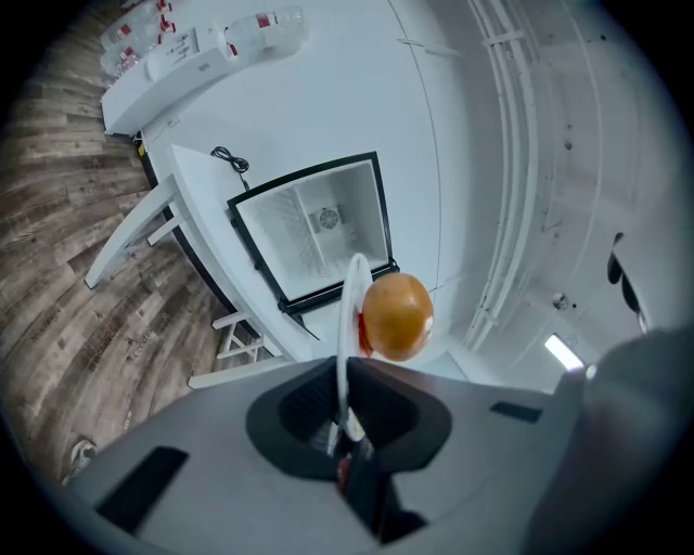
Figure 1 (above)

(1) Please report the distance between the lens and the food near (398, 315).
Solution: 12.5 centimeters
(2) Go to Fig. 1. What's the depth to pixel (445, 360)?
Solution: 244.6 centimeters
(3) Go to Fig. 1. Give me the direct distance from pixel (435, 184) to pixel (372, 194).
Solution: 92.4 centimeters
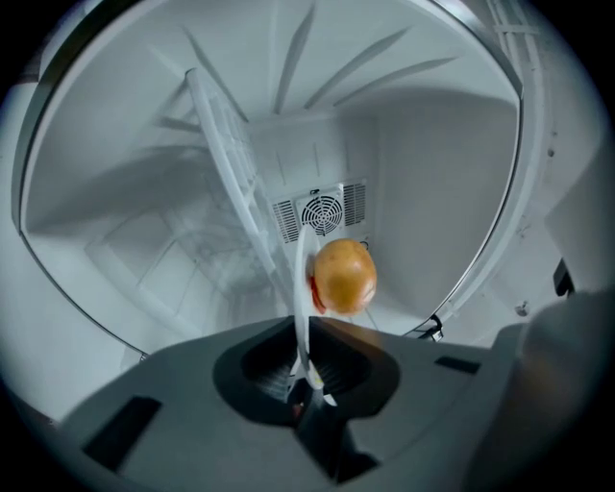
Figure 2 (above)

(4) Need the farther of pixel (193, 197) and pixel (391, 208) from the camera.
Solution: pixel (391, 208)
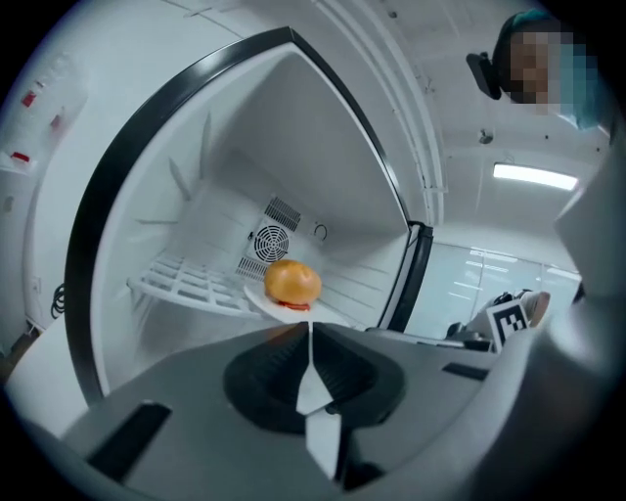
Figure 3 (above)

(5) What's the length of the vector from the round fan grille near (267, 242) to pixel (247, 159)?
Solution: 17.1 centimeters
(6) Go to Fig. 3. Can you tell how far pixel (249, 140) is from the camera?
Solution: 20.2 centimeters
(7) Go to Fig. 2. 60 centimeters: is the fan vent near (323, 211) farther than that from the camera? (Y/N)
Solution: N
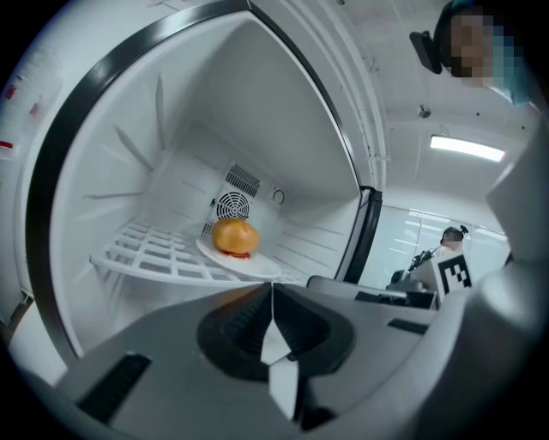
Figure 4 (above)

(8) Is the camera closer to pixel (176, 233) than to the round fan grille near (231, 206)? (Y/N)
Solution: Y
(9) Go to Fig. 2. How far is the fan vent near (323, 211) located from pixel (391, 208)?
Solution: 13.6 centimeters
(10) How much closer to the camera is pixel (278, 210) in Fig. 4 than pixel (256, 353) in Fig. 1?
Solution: 80.1 centimeters
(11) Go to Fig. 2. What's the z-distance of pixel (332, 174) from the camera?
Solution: 23.3 centimeters
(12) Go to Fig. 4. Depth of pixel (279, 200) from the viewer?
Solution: 38.8 centimeters
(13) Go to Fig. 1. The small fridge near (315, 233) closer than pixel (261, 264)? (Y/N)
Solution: N
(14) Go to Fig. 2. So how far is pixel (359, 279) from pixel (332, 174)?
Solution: 18.8 centimeters
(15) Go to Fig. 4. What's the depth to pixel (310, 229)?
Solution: 33.8 centimeters
